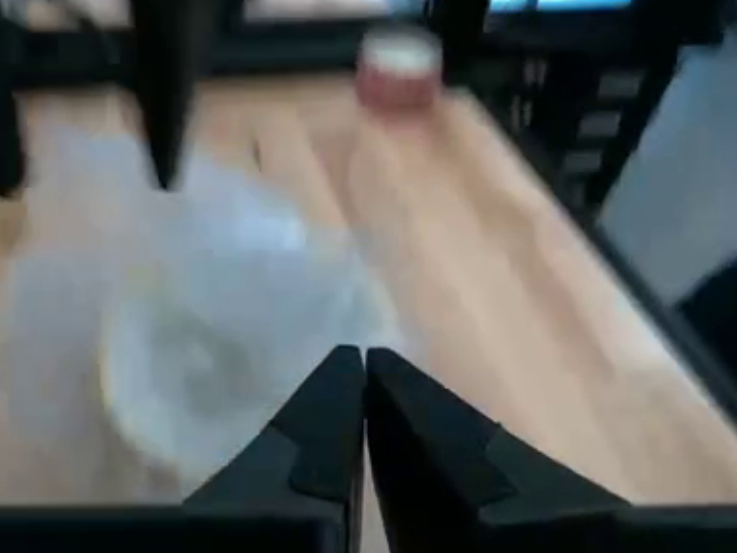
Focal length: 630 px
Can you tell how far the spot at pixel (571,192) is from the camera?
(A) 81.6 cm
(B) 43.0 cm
B
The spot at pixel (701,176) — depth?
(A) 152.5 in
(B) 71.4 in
B
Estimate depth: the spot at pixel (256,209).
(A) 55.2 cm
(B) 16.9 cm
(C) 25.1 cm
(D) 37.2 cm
D
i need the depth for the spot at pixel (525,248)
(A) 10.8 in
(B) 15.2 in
B
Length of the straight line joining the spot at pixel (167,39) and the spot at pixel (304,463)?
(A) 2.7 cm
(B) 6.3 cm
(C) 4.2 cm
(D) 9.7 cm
D
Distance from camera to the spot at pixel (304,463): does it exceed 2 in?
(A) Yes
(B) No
A
